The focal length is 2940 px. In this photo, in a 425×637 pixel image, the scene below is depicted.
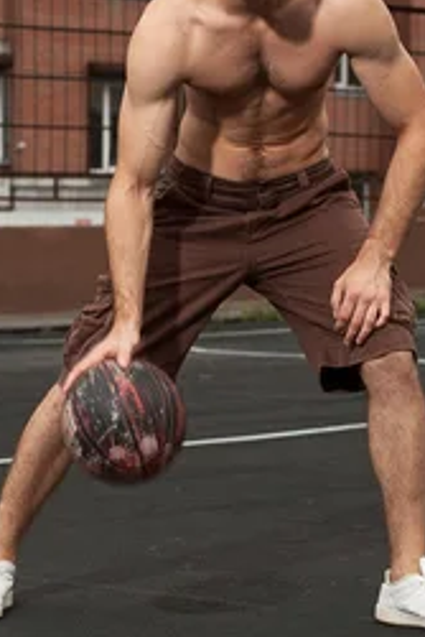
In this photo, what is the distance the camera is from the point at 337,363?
742cm

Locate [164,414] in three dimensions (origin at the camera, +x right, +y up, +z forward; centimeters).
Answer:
(-12, -23, 702)

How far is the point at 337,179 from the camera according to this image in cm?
768

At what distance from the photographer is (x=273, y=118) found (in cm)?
753

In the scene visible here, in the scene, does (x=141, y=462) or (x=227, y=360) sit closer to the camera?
(x=141, y=462)

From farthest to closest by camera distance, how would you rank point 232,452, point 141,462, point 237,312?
point 237,312
point 232,452
point 141,462

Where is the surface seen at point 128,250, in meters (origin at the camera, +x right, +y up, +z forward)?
(-0.21, 0.17, 7.29)

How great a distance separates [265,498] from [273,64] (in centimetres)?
284

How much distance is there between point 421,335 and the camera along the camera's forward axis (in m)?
19.1

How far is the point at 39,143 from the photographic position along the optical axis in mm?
23361

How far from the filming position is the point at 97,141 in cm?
2529

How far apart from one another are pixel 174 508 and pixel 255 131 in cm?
233

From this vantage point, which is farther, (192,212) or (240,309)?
(240,309)

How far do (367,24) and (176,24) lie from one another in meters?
0.48

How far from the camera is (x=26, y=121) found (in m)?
22.8

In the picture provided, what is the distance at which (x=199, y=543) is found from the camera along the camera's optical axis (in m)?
8.76

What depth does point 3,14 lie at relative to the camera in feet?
75.6

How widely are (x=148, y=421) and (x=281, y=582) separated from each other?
121cm

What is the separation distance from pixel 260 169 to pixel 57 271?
1406cm

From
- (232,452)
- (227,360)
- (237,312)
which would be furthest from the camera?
(237,312)

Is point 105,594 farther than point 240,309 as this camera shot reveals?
No

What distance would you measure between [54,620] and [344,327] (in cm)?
103

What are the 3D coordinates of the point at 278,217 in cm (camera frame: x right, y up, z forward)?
(17, 26, 760)
